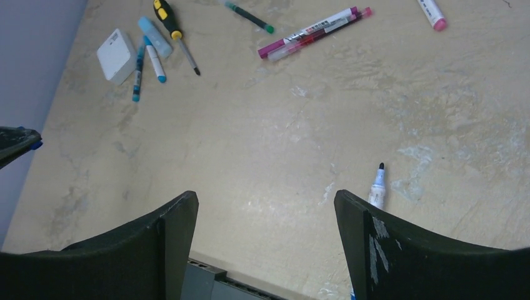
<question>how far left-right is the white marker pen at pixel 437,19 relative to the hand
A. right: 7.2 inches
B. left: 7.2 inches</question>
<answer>A</answer>
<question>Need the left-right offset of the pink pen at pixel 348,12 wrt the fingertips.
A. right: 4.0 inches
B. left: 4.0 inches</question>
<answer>A</answer>
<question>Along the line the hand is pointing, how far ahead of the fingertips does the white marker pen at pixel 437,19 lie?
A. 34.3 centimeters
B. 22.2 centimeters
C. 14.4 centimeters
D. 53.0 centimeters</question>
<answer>B</answer>
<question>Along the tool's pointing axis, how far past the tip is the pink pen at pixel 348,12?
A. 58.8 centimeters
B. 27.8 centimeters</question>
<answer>B</answer>
